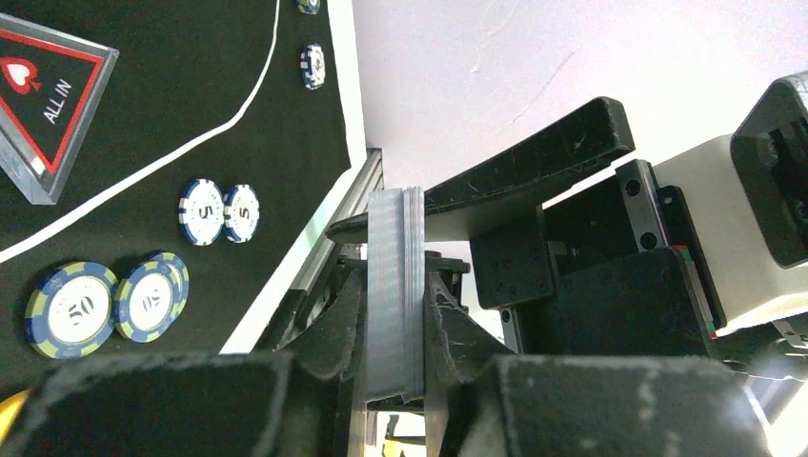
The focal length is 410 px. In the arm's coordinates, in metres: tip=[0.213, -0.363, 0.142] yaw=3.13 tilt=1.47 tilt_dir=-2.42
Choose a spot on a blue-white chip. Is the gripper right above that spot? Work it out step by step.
Blue-white chip: at (69, 311)
Going straight down, the gripper lands at: (81, 266)
Offset right in the image ≈ -0.008 m
Offset up in the image ≈ -0.017 m
Image right, in the arm's axes = (cos(yaw), sin(yaw)) = (cos(3.13), sin(3.13)) = (-1.000, 0.012)
Image up, in the arm's axes = (-sin(yaw), cos(yaw)) = (-0.012, -1.000)
Move = offset right × image right + offset up × image up = -0.008 × (-1.000, 0.012) + (-0.017) × (-0.012, -1.000) = (0.008, 0.017) m
New position = tip + move = (0.213, -0.363) + (0.008, 0.017) = (0.221, -0.346) m
Distance to move = √(0.008² + 0.017²) = 0.019 m
Lined up (within 0.02 m)? 0.019 < 0.02, so yes
